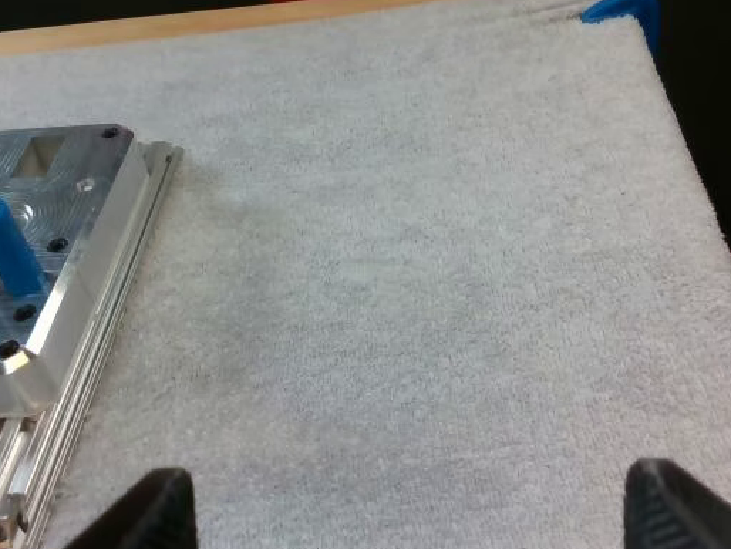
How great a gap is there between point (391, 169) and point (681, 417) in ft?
0.770

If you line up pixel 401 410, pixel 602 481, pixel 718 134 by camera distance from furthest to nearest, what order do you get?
pixel 718 134 > pixel 401 410 > pixel 602 481

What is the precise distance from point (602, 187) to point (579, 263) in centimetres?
6.6

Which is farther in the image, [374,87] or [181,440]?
[374,87]

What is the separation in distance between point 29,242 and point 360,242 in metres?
0.174

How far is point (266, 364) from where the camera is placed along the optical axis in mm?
434

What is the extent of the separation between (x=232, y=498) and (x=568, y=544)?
14.3cm

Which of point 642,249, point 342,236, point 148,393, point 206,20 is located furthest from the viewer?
point 206,20

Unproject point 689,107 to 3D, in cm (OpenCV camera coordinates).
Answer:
(41.3, -21.4, 111.6)

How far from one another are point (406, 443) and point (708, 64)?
86.0 cm

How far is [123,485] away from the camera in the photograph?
394 millimetres

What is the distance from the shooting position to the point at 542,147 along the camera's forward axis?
0.533 m

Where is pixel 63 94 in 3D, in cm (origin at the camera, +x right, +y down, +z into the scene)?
(-22.6, -13.5, 65.2)

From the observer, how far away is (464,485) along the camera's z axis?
1.217 feet

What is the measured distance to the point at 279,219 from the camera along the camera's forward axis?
20.24 inches

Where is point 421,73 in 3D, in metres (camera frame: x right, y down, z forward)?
(0.040, -0.142, 0.611)

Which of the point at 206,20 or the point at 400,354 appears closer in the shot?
the point at 400,354

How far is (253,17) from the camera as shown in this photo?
0.706 m

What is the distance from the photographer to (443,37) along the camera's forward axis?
0.644 metres

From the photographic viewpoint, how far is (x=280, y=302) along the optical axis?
1.524ft

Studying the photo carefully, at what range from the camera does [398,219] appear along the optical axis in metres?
0.501

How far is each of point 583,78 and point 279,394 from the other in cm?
31.1

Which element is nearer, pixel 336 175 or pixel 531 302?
pixel 531 302
